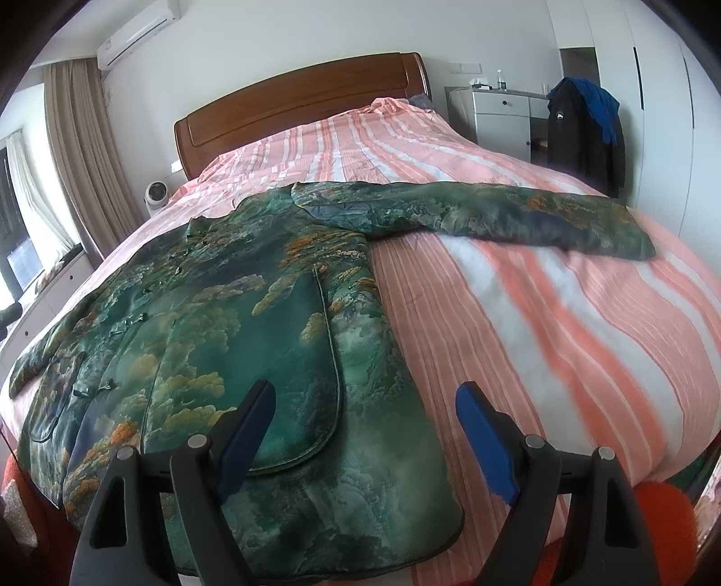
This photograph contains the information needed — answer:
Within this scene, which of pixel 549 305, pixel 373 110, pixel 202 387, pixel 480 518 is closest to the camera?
pixel 480 518

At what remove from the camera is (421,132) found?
1162 millimetres

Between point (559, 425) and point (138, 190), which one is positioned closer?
point (559, 425)

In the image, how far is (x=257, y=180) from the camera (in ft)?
2.88

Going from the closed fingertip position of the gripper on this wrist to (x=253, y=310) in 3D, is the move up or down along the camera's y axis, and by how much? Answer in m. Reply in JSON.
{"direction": "up", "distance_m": 0.035}

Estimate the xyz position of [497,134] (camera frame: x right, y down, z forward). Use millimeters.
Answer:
(858, -1100, 1333)

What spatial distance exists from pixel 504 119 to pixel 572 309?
1793 millimetres

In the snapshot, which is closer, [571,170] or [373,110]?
[571,170]

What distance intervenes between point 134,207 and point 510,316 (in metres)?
2.92

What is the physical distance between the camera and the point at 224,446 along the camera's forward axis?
6.5 centimetres

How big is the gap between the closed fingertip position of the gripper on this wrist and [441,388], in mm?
42

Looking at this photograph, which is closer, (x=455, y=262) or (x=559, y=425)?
(x=559, y=425)

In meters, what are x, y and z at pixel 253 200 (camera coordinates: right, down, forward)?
(-0.205, -0.204, 0.466)

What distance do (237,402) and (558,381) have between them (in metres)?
0.17

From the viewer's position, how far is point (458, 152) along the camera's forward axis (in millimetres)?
560

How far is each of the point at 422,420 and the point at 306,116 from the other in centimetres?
194.0

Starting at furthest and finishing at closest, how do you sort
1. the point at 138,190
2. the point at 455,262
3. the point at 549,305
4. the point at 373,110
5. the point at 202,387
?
the point at 138,190, the point at 373,110, the point at 455,262, the point at 549,305, the point at 202,387

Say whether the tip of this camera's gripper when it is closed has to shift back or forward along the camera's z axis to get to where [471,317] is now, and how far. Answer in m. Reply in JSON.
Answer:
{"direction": "forward", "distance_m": 0.043}

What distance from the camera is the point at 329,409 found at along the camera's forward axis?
0.11 m

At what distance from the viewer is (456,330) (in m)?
0.17

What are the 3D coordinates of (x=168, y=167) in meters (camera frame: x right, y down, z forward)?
(-1.638, -1.202, 1.684)

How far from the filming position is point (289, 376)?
0.13m

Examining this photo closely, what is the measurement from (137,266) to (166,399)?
0.41 m

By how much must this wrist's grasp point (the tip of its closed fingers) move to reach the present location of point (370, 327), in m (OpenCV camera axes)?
(0.003, -0.027, 0.011)

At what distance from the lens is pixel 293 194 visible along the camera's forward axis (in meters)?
0.39

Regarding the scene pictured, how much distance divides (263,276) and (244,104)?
198.7 centimetres

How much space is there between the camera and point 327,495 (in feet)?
0.30
